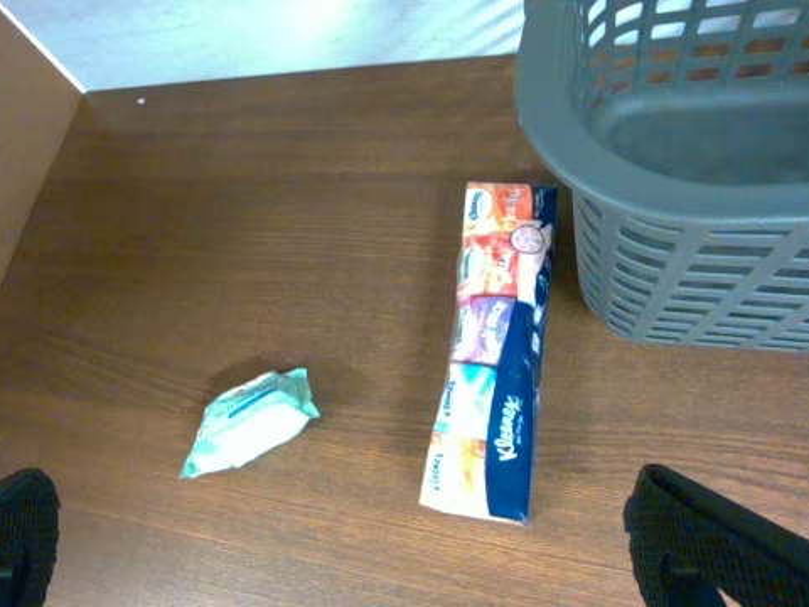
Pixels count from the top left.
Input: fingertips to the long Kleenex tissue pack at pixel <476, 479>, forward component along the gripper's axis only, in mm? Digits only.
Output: 216
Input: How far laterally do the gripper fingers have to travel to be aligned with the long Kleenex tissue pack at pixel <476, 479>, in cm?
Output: right 7.8
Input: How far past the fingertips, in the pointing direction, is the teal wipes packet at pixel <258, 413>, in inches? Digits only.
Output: 11.6
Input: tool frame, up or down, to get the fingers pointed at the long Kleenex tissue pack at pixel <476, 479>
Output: down
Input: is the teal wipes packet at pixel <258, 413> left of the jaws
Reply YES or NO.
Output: YES
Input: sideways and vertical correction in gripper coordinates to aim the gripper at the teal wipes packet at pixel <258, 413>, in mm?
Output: left 86, down 206
